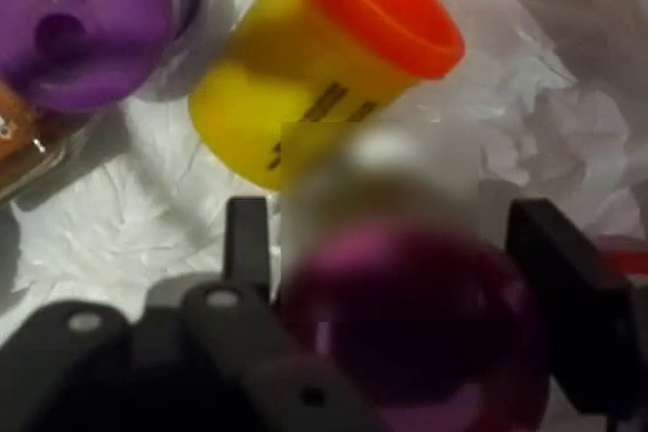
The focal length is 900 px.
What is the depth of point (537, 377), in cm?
14.7
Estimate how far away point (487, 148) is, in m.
0.23
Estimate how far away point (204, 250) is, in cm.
26.4
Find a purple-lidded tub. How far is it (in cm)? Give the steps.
Position in the image: (406, 303)
Edges: (335, 234), (536, 429)
Size in pixels = sqrt((536 - 335)^2 + (429 - 234)^2) = 280 px
True size ≈ 4.5 cm
Distance = focal length * true size / size in pixels = 900 * 4.5 / 280 = 14.5 cm
